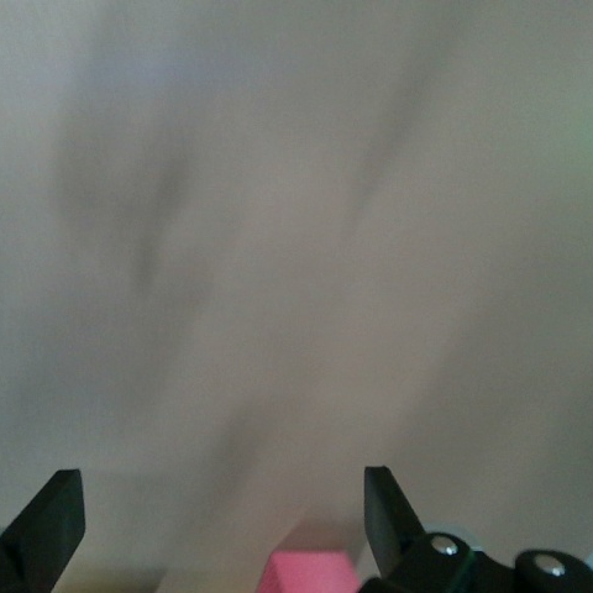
the pale pink block depth (from camera) (centimeters) = 33
hand lateral shift for the pale pink block (centimeters; use signs: + is left) = -5
